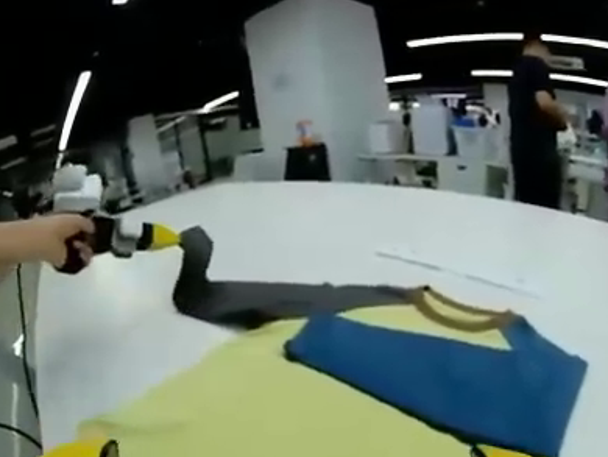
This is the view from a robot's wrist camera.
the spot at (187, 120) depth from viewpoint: 519.6 centimetres
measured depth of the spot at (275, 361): 31.8 centimetres
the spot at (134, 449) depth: 21.0 centimetres
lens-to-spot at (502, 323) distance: 32.0 centimetres
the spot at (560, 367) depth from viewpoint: 23.4 centimetres
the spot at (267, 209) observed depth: 103.8 centimetres
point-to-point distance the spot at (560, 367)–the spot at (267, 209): 90.4 centimetres
